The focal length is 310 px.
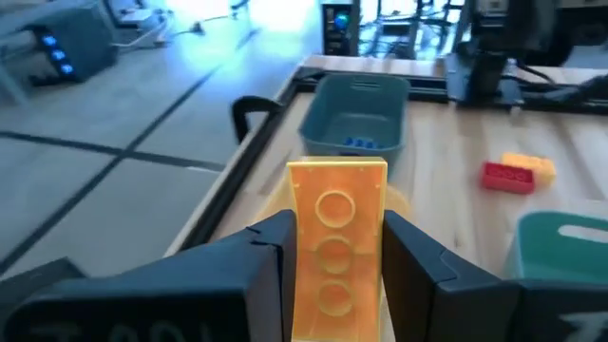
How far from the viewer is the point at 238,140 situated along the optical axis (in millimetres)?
575

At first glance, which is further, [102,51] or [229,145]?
[102,51]

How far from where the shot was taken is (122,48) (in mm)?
2880

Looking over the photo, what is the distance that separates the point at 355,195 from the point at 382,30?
2591 mm

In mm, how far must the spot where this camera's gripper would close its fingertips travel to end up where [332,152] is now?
285

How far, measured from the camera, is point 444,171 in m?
0.445

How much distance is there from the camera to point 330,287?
0.106 m

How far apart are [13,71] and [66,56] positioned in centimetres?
55.8

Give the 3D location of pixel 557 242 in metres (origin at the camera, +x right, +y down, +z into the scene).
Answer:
(0.248, 0.068, 0.302)

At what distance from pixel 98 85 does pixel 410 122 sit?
2.697 m

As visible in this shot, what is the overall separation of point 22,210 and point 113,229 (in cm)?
54.7

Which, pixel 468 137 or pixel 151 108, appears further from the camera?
pixel 151 108

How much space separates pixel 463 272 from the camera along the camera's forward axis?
6.4 centimetres

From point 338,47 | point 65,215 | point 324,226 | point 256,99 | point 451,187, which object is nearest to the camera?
point 324,226

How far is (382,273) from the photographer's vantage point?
0.309 ft

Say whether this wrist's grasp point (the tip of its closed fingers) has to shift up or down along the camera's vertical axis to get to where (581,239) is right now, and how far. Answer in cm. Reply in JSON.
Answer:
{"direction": "down", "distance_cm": 4.4}

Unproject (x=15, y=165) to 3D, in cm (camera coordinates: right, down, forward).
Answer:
(-167.6, -4.7, 174.9)

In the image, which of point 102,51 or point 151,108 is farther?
point 102,51

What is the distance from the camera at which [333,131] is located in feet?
1.719

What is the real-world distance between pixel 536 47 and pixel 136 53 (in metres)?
3.181

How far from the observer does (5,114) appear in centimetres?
217.4

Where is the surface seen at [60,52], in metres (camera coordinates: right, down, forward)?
(-1.837, -0.902, 2.262)

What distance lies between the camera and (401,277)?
0.260 ft

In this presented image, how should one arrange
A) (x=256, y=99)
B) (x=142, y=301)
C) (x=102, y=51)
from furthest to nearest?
(x=102, y=51)
(x=256, y=99)
(x=142, y=301)

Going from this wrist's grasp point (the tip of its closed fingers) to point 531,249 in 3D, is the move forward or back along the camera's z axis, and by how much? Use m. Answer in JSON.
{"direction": "forward", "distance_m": 0.203}

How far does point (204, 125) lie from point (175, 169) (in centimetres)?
39.0

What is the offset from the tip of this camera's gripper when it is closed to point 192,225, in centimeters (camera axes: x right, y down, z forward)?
(-15.3, 4.5, 27.1)
